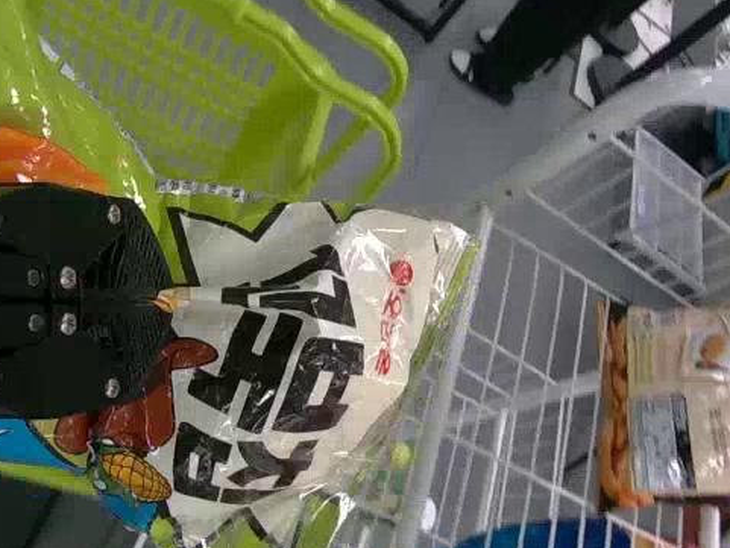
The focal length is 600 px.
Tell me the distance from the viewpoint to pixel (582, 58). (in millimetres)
Pixel (582, 58) sits about 2488 millimetres away.
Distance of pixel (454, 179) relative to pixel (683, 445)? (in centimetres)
It's about 158.0 centimetres.
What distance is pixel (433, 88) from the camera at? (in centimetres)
Approximately 198.4 centimetres.
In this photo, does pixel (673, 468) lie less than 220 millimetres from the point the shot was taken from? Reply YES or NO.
NO
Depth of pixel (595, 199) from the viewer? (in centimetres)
221.2 centimetres or so.
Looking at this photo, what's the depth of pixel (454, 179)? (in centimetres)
Maybe 189.3 centimetres.
